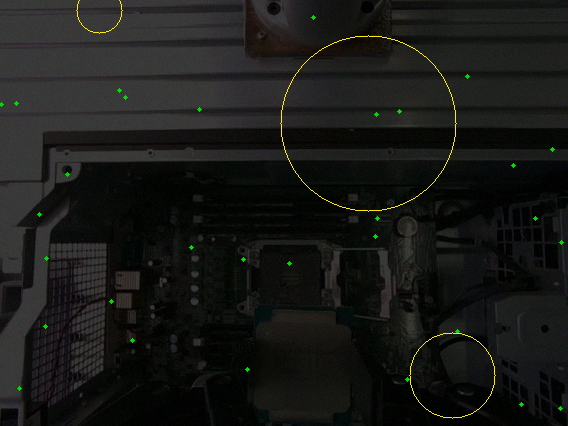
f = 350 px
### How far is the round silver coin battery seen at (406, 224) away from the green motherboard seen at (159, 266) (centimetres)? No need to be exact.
25

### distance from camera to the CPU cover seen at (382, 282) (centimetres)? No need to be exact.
34

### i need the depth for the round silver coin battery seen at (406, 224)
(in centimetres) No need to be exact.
34

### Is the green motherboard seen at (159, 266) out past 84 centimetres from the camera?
no

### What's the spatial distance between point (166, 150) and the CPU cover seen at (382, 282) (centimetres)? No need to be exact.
24

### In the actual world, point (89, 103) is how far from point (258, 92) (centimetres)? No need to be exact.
19

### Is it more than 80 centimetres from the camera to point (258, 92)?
no

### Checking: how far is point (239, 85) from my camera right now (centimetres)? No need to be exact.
38

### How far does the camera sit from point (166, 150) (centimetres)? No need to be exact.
20

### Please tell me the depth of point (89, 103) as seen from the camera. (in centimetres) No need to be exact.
38

